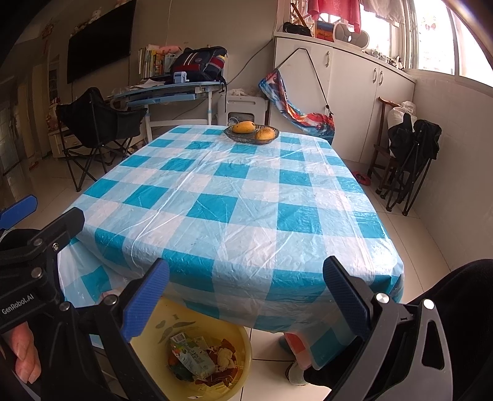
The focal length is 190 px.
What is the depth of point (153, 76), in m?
1.19
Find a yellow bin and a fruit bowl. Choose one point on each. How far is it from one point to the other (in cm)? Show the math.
Yellow bin: at (170, 319), depth ≈ 33.4 cm
Fruit bowl: at (243, 138), depth ≈ 46.2 cm
Gap across the image ≈ 44.5 cm
Depth gap = 46.2 - 33.4 = 12.8 cm
Distance = √(gap across the image² + depth gap²) = √(44.5² + 12.8²) = 46.3 cm
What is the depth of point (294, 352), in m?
0.29
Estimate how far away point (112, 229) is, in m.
0.19
